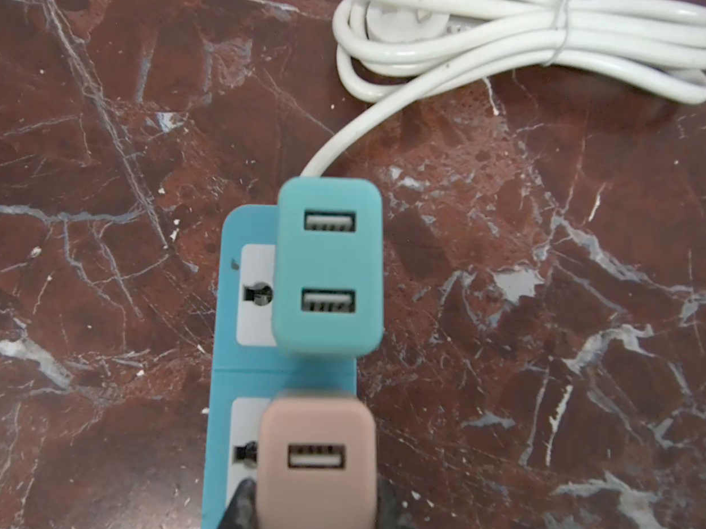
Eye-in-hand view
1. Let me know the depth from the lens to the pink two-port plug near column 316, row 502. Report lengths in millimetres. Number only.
78
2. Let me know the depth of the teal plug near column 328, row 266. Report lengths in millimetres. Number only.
90
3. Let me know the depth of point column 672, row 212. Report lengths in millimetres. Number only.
198
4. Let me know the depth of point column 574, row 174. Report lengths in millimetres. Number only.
196
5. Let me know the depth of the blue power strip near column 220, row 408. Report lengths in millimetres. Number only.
122
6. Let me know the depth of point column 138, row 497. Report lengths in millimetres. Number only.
136
